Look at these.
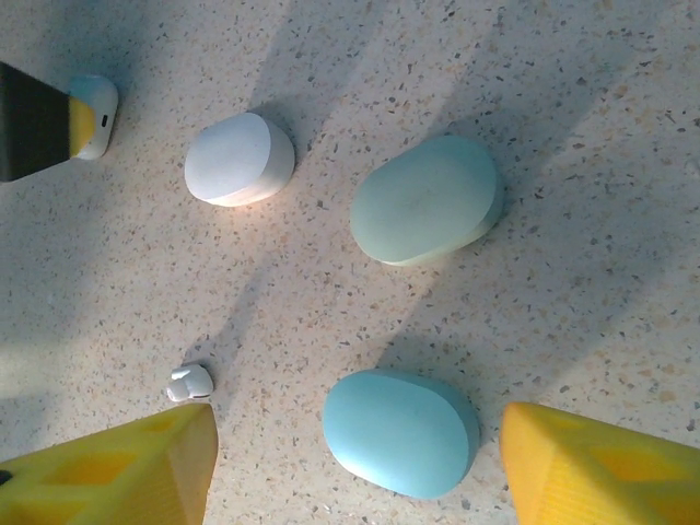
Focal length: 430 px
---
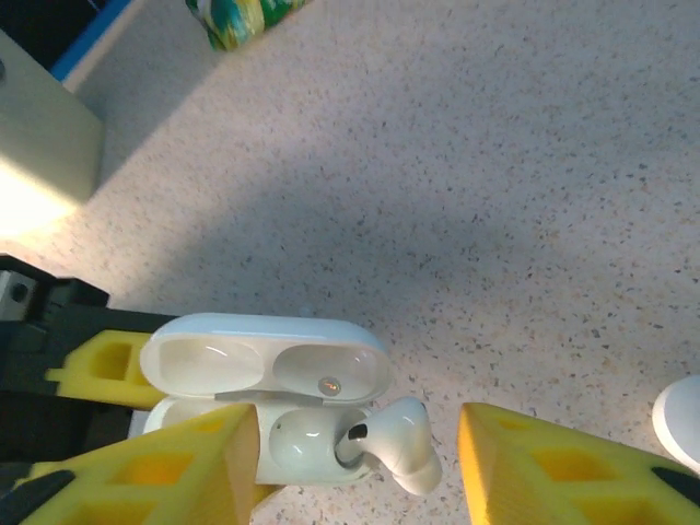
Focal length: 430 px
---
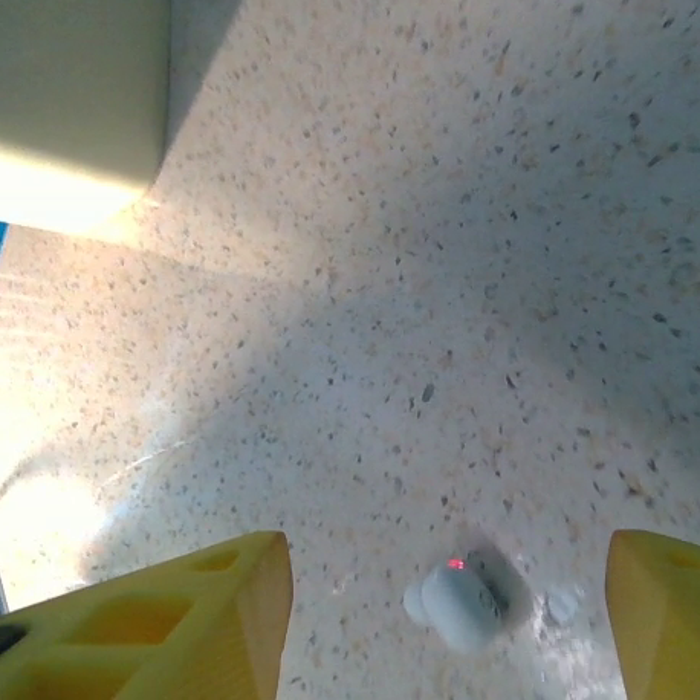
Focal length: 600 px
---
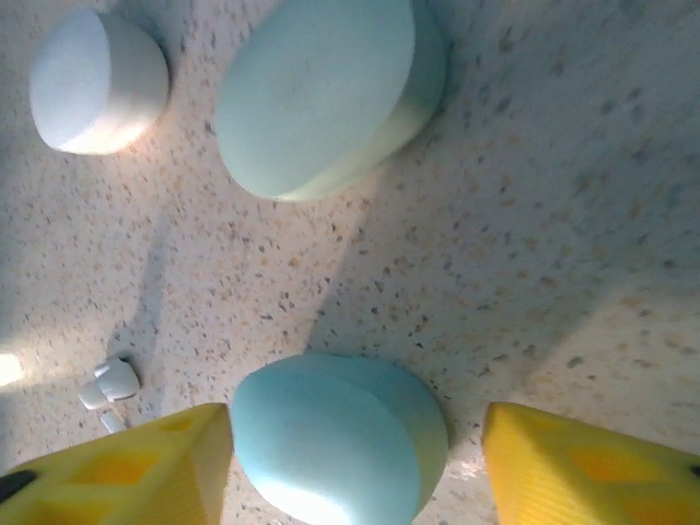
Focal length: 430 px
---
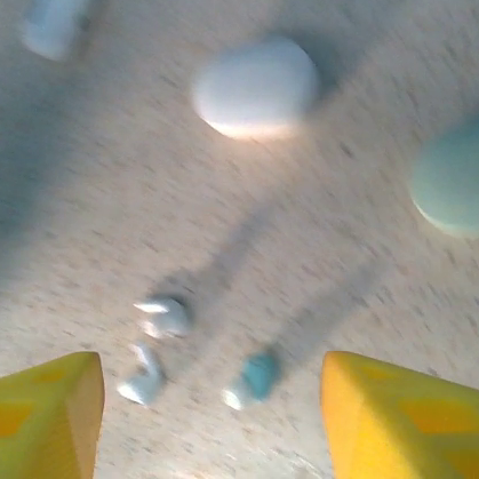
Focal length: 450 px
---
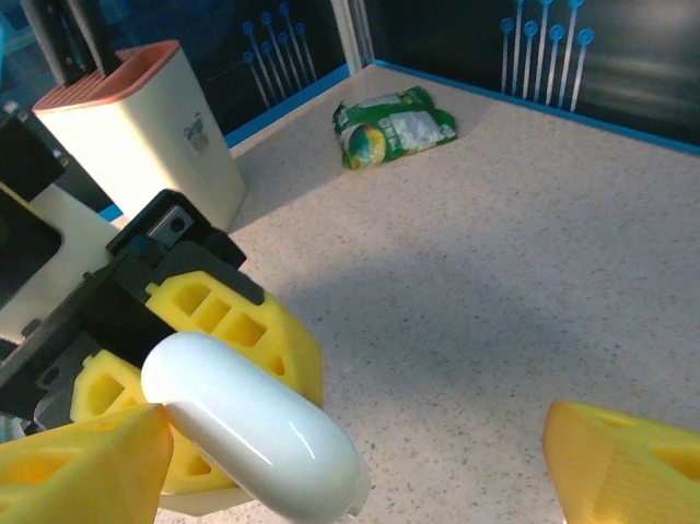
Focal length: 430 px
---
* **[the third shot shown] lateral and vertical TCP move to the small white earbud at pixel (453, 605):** 0 cm right / 5 cm down
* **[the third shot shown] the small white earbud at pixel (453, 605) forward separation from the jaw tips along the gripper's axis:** 3 cm
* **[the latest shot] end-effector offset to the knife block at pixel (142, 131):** 21 cm left / 1 cm up / 37 cm forward
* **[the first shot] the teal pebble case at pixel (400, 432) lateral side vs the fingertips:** right
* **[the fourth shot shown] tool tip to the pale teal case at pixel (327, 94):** 7 cm
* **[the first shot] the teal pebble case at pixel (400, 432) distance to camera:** 15 cm
